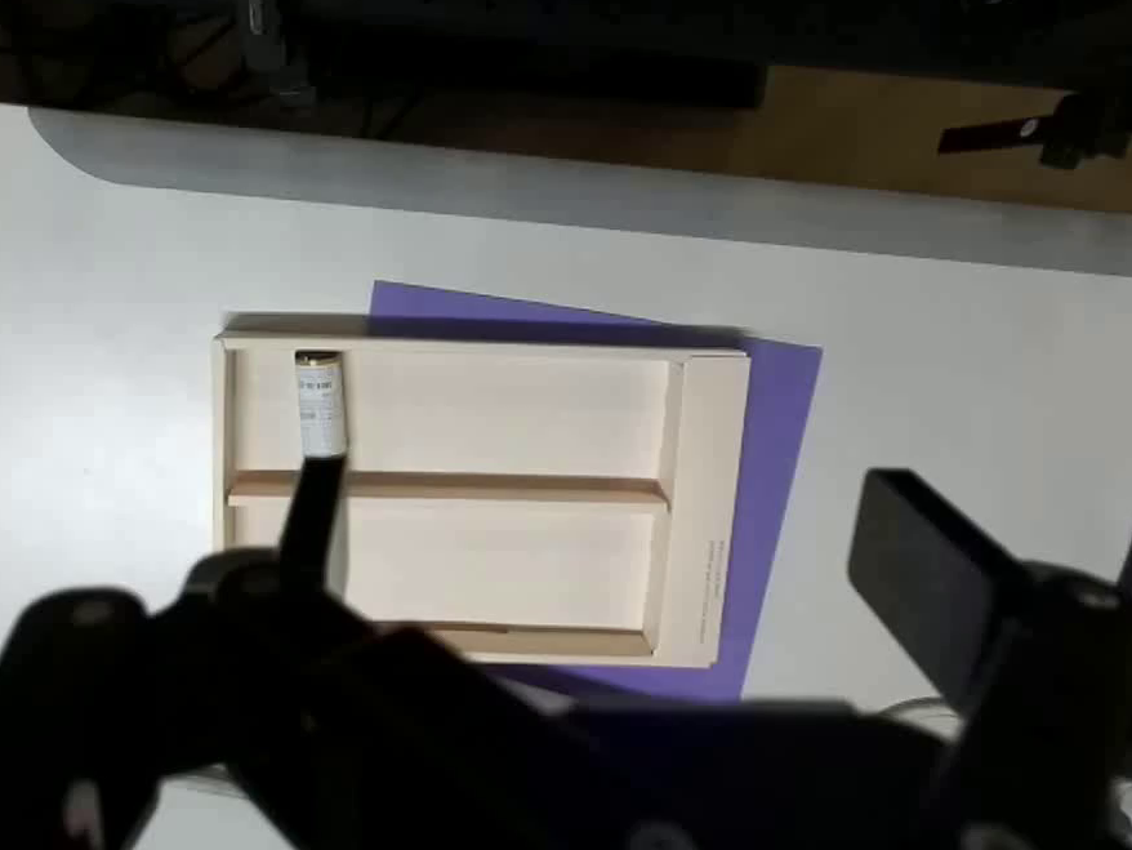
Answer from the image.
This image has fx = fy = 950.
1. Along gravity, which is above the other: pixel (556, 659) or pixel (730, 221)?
pixel (556, 659)
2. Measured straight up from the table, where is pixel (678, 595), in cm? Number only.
2.2
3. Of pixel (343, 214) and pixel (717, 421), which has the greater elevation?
pixel (717, 421)
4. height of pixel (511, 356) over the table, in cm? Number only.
2.0
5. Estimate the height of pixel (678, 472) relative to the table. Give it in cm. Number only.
2.1
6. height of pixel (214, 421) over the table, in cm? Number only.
1.6
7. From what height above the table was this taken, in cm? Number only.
51.5
